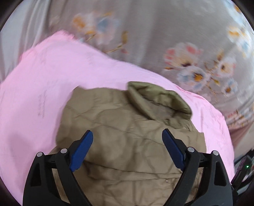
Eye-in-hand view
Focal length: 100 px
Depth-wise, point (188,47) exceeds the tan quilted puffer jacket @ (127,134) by 13.7 centimeters.
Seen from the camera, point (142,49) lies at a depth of 43.1 centimeters.
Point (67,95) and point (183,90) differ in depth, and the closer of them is point (67,95).
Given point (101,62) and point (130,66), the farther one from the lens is point (130,66).
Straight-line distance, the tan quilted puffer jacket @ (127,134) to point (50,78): 31.2 centimeters.
